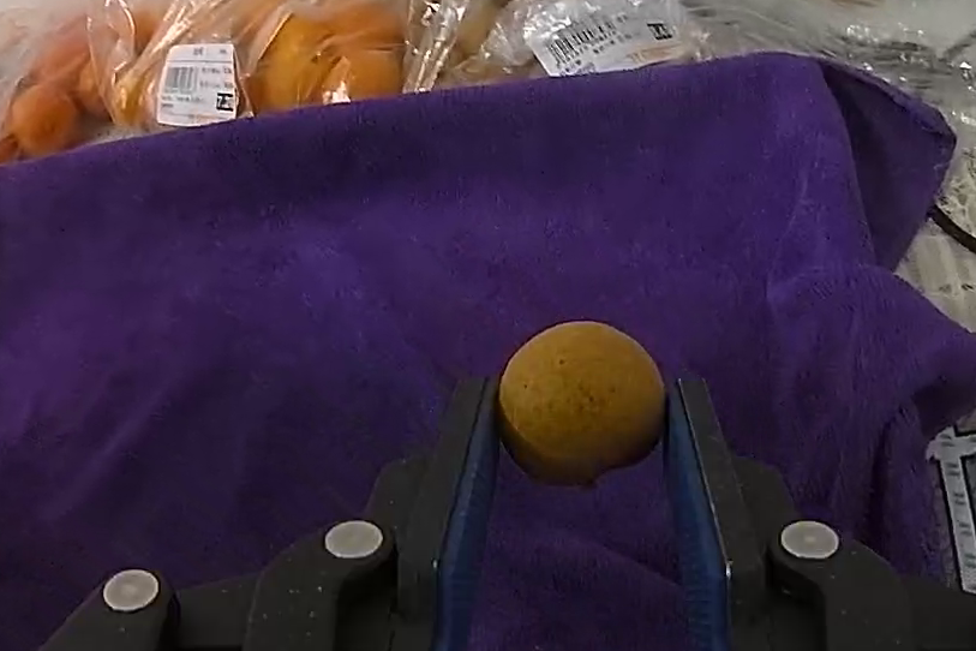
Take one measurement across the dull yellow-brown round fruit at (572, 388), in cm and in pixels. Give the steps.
True span ≈ 2.4 cm
Edges: (543, 330), (613, 470)
Span in the image = √((613 − 543)² + (470 − 330)²) = 157 px
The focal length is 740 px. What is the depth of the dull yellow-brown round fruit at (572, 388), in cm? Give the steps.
Distance from the camera = focal length × true span ÷ span in the image = 740 × 2.4 ÷ 157 = 11.3 cm
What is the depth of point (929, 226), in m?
0.205
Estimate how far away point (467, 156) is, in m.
0.226
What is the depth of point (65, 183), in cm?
24.2
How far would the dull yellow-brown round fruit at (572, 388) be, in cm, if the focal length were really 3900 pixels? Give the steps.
Distance from the camera = focal length × true span ÷ span in the image = 3900 × 2.4 ÷ 157 = 59.6 cm
